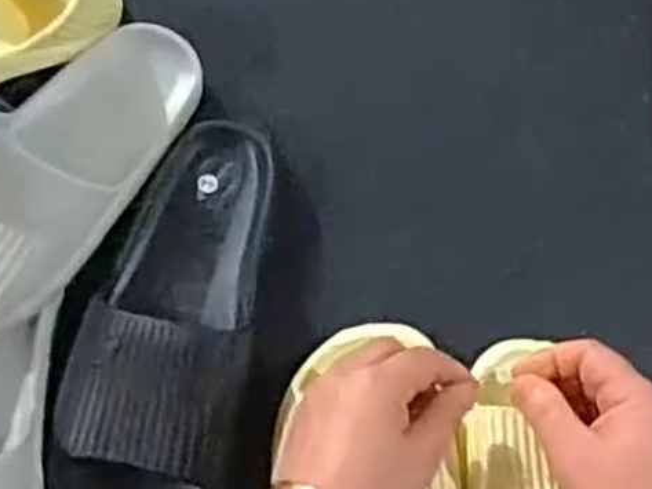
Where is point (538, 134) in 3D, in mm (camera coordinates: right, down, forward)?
(146, -76, 671)

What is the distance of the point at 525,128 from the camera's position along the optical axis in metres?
0.673

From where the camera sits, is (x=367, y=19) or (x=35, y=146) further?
(x=367, y=19)

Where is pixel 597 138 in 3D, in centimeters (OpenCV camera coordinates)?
(18.3, -7.2, 65.9)

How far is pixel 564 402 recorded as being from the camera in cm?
49.0

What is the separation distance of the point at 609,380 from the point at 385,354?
11.0cm

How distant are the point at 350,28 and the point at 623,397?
346 millimetres

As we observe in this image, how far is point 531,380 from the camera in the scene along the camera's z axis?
504mm

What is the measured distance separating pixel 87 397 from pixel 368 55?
0.314 meters

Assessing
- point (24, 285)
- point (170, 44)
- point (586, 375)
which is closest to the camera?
point (586, 375)

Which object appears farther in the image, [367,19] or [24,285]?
[367,19]

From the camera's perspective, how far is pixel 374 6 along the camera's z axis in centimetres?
70.9

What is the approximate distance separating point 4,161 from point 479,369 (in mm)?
302

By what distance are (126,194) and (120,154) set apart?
0.087 feet

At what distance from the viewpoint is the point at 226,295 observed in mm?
595

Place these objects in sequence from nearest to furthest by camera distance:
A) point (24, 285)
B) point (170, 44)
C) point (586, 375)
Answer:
point (586, 375) < point (24, 285) < point (170, 44)

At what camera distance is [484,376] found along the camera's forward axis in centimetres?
57.1

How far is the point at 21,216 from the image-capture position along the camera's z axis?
1.818 ft

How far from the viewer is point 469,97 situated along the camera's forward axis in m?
0.686

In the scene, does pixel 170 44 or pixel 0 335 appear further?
pixel 170 44

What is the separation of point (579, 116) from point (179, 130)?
27.4cm

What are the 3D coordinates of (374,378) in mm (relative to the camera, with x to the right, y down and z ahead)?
(23, 63, 466)

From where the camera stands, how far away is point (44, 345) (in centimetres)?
57.9
